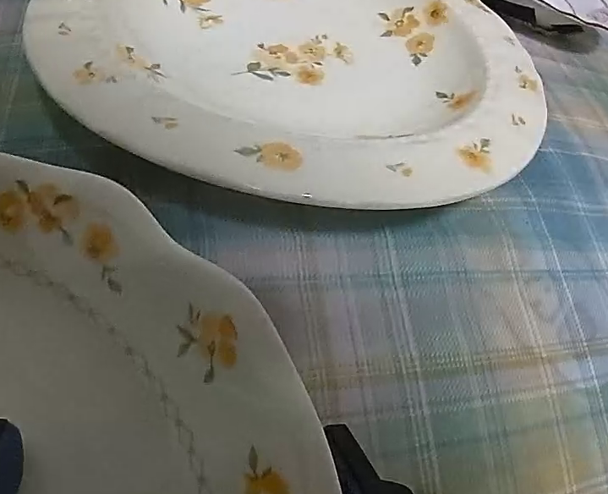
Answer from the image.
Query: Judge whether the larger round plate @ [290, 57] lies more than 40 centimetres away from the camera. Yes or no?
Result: No
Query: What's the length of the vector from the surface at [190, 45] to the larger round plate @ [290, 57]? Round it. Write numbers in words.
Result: Four centimetres
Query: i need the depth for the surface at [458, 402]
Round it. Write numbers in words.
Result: Fifteen centimetres
